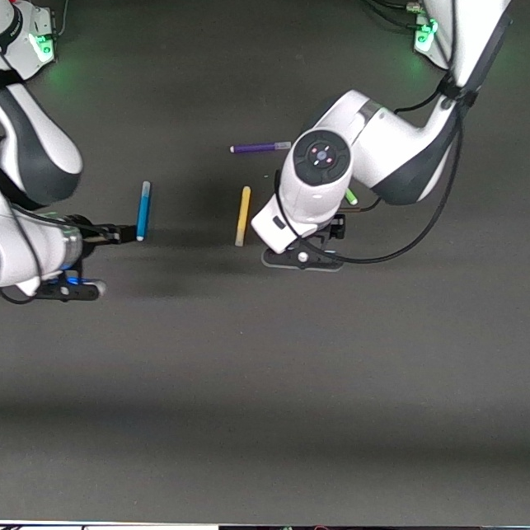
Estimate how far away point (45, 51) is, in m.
1.27
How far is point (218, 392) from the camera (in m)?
1.00
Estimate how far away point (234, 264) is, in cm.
109.2
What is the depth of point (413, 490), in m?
0.94
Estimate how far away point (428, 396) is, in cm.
98.3
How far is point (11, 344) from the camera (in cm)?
104.4
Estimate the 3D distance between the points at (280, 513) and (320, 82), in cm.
89.2
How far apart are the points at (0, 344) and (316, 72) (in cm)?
89.5
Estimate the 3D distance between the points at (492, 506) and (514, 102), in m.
0.83
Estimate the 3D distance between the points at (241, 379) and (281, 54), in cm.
74.0
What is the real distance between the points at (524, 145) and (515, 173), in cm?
7.4
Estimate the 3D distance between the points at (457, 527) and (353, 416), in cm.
24.0
